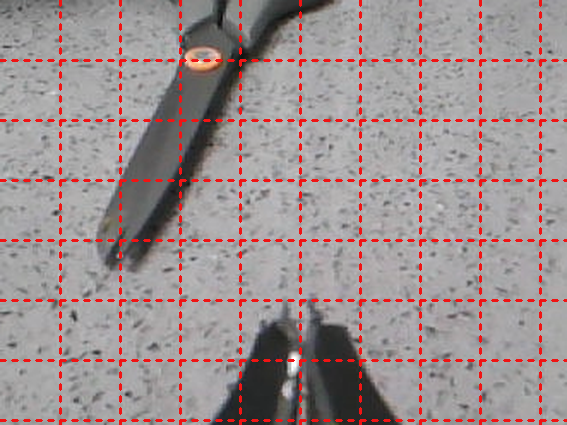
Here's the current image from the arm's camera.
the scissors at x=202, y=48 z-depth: 24 centimetres
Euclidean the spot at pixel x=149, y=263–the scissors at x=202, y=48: 8 centimetres
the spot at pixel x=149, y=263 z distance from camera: 18 centimetres
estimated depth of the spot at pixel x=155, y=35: 26 centimetres
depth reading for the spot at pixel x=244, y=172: 21 centimetres
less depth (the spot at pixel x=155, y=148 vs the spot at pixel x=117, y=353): The spot at pixel x=117, y=353
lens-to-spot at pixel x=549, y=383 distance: 17 centimetres
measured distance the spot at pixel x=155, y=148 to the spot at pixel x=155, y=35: 6 centimetres
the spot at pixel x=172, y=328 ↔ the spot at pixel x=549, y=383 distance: 7 centimetres
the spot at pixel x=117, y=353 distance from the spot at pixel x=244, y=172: 6 centimetres
